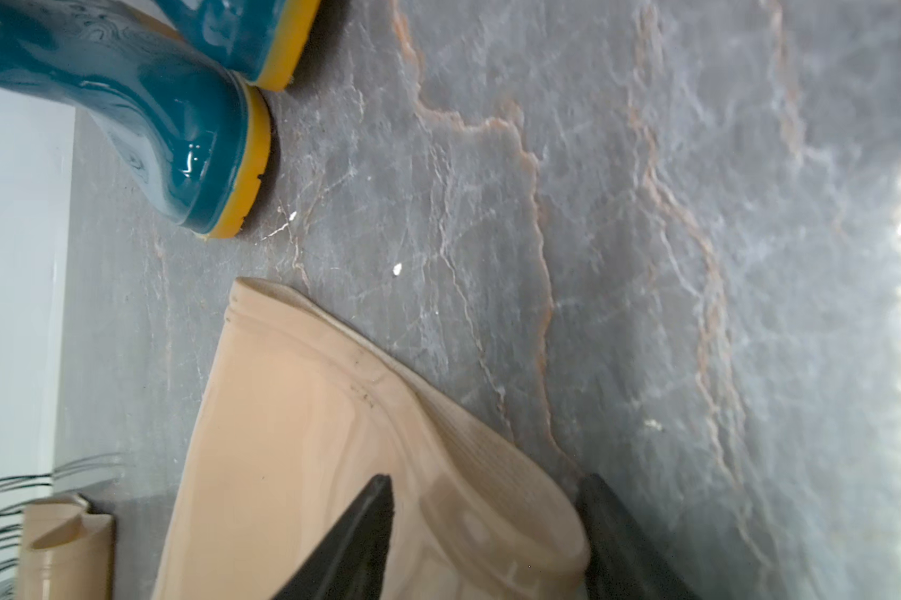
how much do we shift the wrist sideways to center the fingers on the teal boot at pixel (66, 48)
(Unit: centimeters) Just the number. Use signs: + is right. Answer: -19.2
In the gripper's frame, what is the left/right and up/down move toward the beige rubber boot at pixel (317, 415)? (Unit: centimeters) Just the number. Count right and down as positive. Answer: [-6.9, 2.3]
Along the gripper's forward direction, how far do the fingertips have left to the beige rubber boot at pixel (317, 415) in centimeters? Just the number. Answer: 4.6
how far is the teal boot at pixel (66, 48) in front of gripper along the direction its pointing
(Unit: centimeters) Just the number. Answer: 12.9
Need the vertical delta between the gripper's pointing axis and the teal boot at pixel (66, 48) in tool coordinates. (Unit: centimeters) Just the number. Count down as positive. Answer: -10.5
